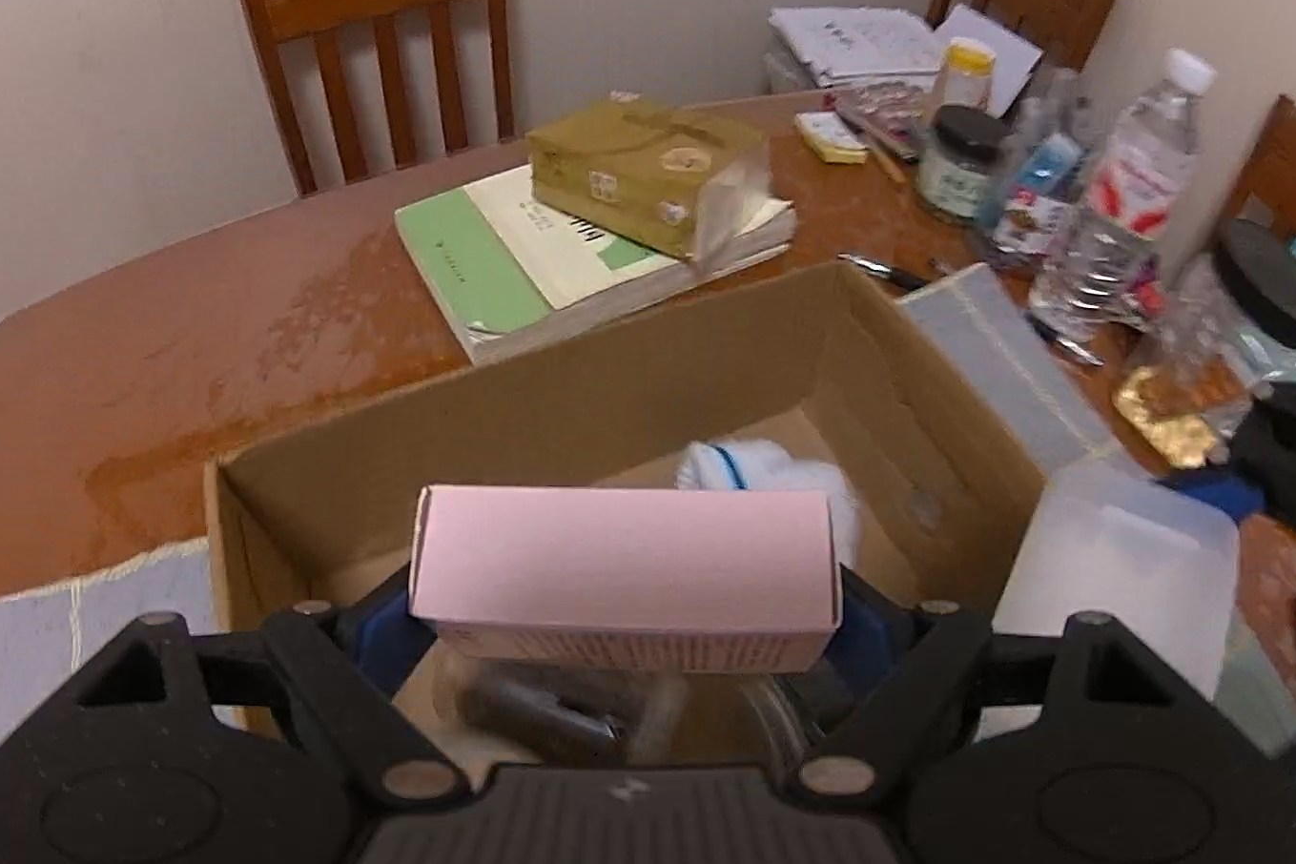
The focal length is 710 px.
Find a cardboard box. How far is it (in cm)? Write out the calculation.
Position in the image: (708, 580)
Endpoints: (411, 574), (839, 584)
Size in the image = sqrt((839 - 411)^2 + (584 - 574)^2) = 428 px
Real size ≈ 7.6 cm
Distance from the camera = focal length * real size / size in the image = 710 * 7.6 / 428 = 12.6 cm
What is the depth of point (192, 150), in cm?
89.5
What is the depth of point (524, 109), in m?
1.11
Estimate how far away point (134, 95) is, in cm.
78.5
